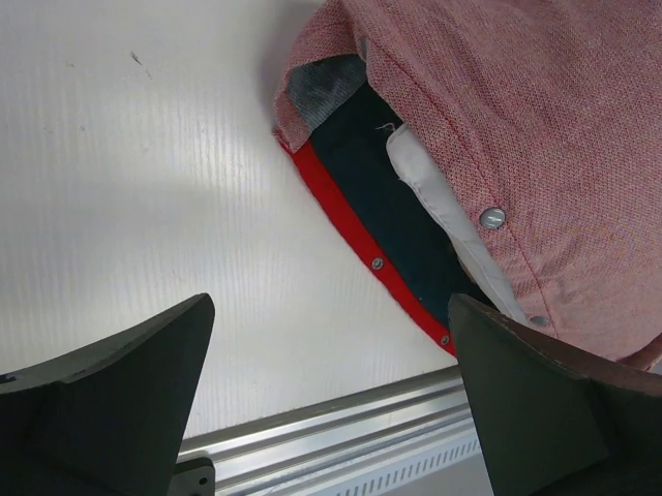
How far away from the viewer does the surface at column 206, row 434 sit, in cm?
32.4 cm
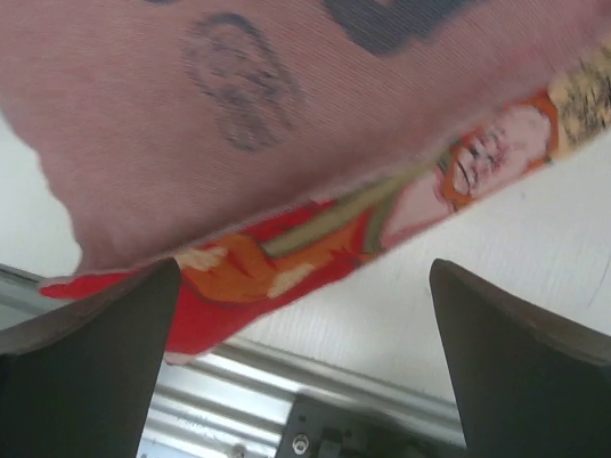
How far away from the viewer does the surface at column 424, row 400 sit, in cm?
38.0 cm
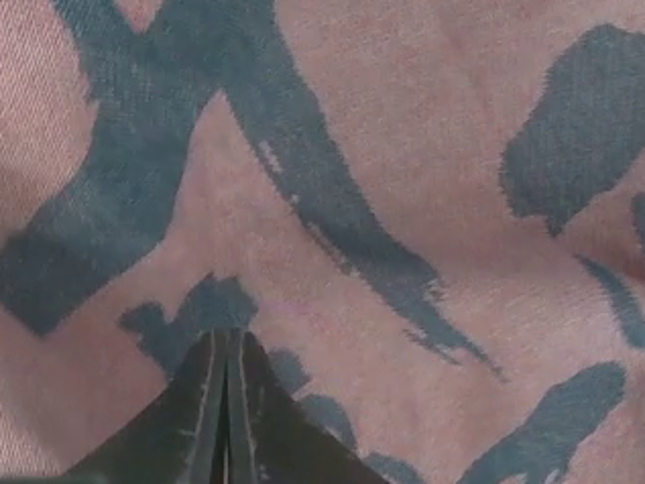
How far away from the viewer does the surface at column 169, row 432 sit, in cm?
9.3 cm
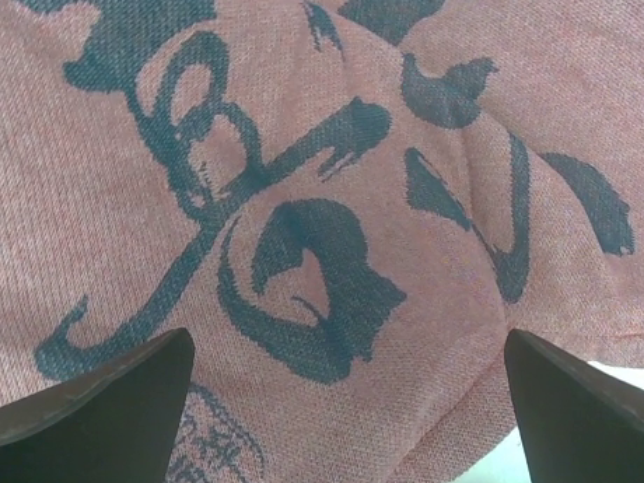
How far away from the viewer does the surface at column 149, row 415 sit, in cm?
12.1 cm
